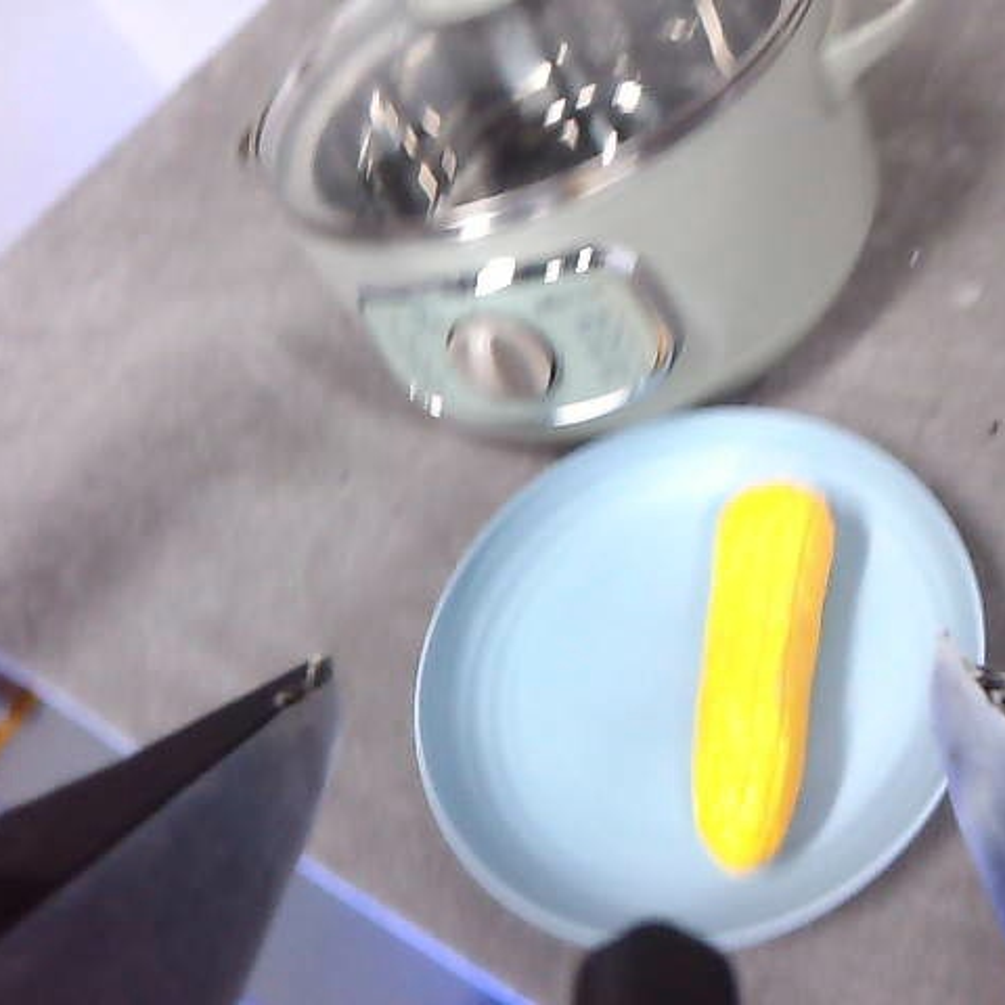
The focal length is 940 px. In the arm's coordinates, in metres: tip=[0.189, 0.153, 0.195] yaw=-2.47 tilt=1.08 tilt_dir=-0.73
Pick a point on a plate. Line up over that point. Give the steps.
Plate: pixel (562, 660)
Where the gripper would land: (825, 985)
Gap right in the image ~ -0.085 m
Gap up in the image ~ 0.115 m
Image right, in the arm's axes = (cos(yaw), sin(yaw)) = (cos(-2.47), sin(-2.47)) = (-0.783, -0.622)
Image up, in the arm's axes = (-sin(yaw), cos(yaw)) = (0.622, -0.783)
Move = gap right * image right + gap up * image up = -0.085 * (-0.783, -0.622) + 0.115 * (0.622, -0.783) = (0.138, -0.037) m
New position = tip + move = (0.189, 0.153) + (0.138, -0.037) = (0.327, 0.116) m
Distance to move = sqrt(0.138**2 + (-0.037)**2) = 0.143 m
Lined up already (within 0.02 m)? 0.143 >= 0.02, so no
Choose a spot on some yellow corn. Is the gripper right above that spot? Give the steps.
Yellow corn: pixel (775, 532)
Where the gripper would land: (825, 985)
Gap right in the image ~ 0.005 m, after correcting for the viewing angle (in raw pixels, the point is left of the landing spot)
Gap up in the image ~ 0.129 m
Image right, in the arm's axes = (cos(yaw), sin(yaw)) = (cos(-2.47), sin(-2.47)) = (-0.783, -0.622)
Image up, in the arm's axes = (-sin(yaw), cos(yaw)) = (0.622, -0.783)
Move = gap right * image right + gap up * image up = 0.005 * (-0.783, -0.622) + 0.129 * (0.622, -0.783) = (0.076, -0.104) m
New position = tip + move = (0.189, 0.153) + (0.076, -0.104) = (0.265, 0.049) m
Distance to move = sqrt(0.076**2 + (-0.104)**2) = 0.129 m
Lined up (within 0.02 m)? 0.129 >= 0.02, so no
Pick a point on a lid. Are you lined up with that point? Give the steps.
Lid: pixel (430, 116)
Where the gripper would land: (825, 985)
Gap right in the image ~ -0.134 m
Gap up in the image ~ 0.367 m
Image right, in the arm's axes = (cos(yaw), sin(yaw)) = (cos(-2.47), sin(-2.47)) = (-0.783, -0.622)
Image up, in the arm's axes = (-sin(yaw), cos(yaw)) = (0.622, -0.783)
Move = gap right * image right + gap up * image up = -0.134 * (-0.783, -0.622) + 0.367 * (0.622, -0.783) = (0.333, -0.204) m
New position = tip + move = (0.189, 0.153) + (0.333, -0.204) = (0.522, -0.051) m
Distance to move = sqrt(0.333**2 + (-0.204)**2) = 0.391 m
Lined up (within 0.02 m)? 0.391 >= 0.02, so no
